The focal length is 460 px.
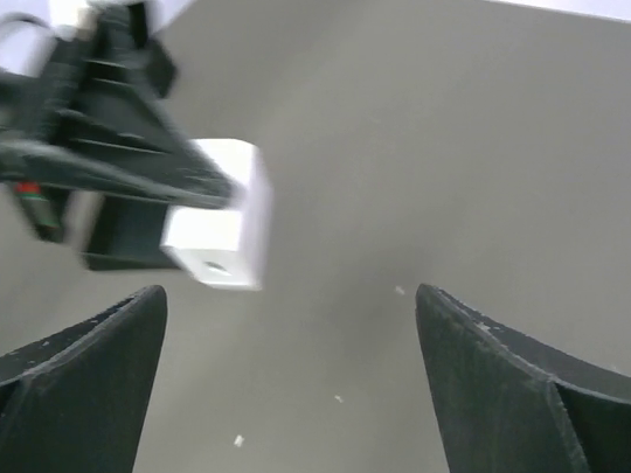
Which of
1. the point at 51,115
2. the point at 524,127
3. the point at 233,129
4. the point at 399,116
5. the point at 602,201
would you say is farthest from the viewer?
the point at 233,129

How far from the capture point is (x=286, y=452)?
0.363 m

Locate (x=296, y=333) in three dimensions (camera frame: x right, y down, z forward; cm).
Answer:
(-1.8, 8.7, 41.3)

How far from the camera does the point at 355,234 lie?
1.483 feet

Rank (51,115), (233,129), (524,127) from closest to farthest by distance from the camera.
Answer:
(51,115), (524,127), (233,129)

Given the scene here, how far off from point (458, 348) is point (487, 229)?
0.332m

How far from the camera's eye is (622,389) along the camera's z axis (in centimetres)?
7.2

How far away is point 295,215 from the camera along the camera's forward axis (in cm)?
48.2

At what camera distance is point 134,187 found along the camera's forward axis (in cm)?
18.6

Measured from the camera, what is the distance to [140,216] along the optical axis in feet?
0.809

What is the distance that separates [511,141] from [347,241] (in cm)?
19.3

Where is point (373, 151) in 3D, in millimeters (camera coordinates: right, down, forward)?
(63, -93, 501)

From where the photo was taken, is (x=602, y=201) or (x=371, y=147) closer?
(x=602, y=201)

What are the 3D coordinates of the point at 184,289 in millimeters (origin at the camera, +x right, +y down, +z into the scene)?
(-135, 54, 468)

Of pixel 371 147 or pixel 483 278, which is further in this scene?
pixel 371 147

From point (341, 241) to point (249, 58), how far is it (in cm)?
34.6

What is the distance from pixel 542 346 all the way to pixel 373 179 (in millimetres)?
392

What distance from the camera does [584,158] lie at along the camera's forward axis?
16.97 inches

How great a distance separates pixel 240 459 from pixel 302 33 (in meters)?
0.549

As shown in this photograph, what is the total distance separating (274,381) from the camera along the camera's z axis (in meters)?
0.395

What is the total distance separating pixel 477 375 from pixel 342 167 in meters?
0.413

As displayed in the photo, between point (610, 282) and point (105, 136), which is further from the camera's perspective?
point (610, 282)

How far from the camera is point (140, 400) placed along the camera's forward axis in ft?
0.406
